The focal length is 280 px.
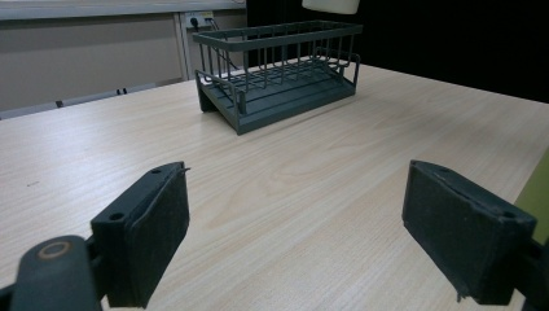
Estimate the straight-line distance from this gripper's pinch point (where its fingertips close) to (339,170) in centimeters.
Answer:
16.8

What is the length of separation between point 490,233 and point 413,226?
2.9 centimetres

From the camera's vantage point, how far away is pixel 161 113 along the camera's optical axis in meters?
0.397

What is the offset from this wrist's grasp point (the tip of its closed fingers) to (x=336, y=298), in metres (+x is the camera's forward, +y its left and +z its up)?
(0.046, -0.026, -0.074)

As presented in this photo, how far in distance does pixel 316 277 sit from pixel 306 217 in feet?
0.174

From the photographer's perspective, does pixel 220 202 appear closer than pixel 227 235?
No

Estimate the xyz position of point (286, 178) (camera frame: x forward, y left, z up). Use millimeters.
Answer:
(261, -11, -21)

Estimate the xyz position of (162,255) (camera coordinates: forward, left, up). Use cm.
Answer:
(7.8, 3.1, -2.8)

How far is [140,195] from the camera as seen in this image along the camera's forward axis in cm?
7.3

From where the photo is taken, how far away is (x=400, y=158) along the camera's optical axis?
0.950 ft

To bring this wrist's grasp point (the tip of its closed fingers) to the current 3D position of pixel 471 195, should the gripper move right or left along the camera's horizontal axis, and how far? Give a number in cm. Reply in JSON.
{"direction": "right", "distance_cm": 4.0}

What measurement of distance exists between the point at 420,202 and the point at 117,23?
167.6cm

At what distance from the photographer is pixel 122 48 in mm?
1445

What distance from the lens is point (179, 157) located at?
0.292 metres

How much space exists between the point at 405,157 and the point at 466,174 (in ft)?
0.182

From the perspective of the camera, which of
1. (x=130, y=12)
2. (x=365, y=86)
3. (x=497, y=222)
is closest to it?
(x=497, y=222)

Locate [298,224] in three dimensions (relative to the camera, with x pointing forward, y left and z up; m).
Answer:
(0.209, -0.018, -0.051)

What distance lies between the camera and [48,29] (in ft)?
4.048

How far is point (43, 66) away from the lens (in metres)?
1.281

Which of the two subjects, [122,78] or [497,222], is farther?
[122,78]

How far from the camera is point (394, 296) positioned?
16.1 centimetres

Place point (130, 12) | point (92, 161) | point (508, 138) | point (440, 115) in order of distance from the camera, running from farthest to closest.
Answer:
point (130, 12) → point (440, 115) → point (508, 138) → point (92, 161)

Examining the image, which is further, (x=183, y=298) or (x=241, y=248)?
(x=241, y=248)

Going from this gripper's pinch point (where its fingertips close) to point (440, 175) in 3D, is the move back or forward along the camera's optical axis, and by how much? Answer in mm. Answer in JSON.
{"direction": "back", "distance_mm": 32}

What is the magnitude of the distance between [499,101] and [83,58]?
1.629 m

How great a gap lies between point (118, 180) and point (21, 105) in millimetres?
1486

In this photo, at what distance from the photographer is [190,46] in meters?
1.652
